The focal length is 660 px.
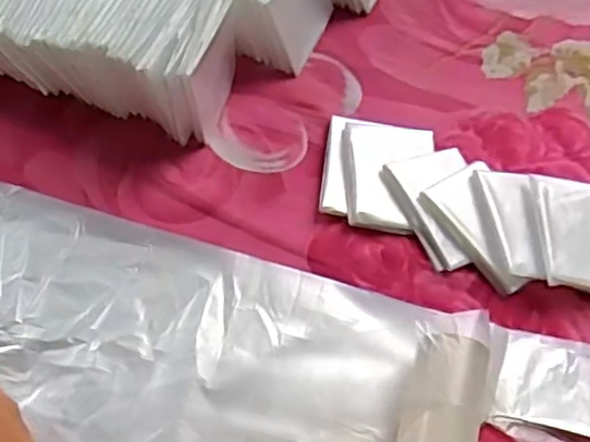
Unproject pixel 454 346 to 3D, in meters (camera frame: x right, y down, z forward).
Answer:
(0.085, 0.072, 0.387)

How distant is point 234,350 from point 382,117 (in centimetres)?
22.2

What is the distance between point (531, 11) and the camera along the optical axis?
2.020 ft

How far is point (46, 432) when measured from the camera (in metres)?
0.342

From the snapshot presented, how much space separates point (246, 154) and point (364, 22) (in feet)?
0.536

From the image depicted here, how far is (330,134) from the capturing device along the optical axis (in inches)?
19.79

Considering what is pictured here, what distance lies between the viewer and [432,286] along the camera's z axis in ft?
1.470

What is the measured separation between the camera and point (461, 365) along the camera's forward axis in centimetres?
38.5

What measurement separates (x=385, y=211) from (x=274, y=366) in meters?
0.134

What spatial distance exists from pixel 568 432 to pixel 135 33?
36.7 cm

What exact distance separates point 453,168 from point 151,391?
0.851ft

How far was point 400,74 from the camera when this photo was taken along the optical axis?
55.0cm

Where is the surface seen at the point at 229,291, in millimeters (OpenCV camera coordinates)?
(-42, 45, 419)

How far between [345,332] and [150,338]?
118mm

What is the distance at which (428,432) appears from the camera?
0.363 meters

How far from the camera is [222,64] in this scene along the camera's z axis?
49.3 cm

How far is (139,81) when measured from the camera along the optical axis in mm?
449

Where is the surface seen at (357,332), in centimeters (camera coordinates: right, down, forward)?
(3.6, 6.9, 41.3)
